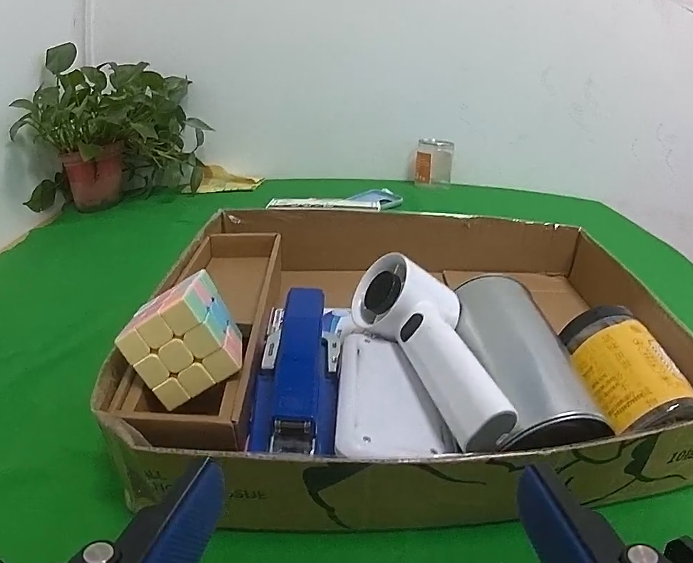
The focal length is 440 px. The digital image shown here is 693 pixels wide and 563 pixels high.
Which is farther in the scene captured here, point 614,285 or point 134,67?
point 134,67

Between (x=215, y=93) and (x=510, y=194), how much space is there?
73.0 cm

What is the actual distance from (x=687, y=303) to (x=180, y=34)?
1145mm

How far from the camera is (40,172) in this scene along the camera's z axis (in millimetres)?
828

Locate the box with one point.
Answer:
(409,495)

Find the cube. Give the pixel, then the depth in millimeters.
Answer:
(181, 353), 242 millimeters

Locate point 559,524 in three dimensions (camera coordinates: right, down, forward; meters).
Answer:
(0.047, 0.053, 0.078)

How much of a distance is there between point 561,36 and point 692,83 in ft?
1.458

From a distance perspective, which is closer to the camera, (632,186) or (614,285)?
(614,285)

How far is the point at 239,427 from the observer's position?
0.737 ft

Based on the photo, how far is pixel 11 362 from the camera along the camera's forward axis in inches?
14.45

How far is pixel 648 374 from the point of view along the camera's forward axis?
0.220 m

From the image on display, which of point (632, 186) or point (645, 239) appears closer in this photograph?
point (645, 239)

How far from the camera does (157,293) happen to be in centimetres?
31.7

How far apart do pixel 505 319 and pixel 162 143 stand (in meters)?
0.882

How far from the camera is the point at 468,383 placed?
0.708 ft

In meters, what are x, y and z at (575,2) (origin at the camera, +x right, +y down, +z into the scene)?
(0.534, -0.709, 0.811)

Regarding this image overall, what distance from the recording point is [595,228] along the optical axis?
2.595 feet

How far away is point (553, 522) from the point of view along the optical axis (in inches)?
3.19

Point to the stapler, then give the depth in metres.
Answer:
[295, 378], 0.234 metres
